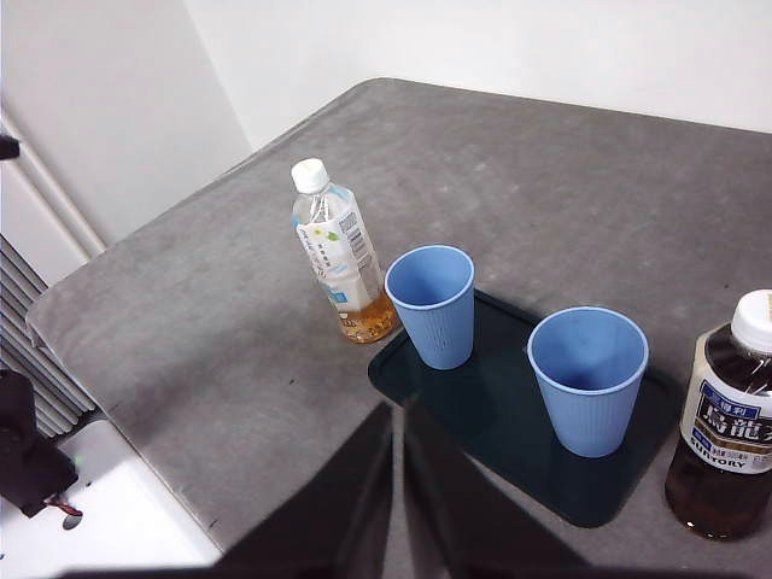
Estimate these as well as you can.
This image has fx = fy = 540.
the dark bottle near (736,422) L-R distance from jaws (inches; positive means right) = 7
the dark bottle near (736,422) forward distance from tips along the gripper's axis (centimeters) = 15
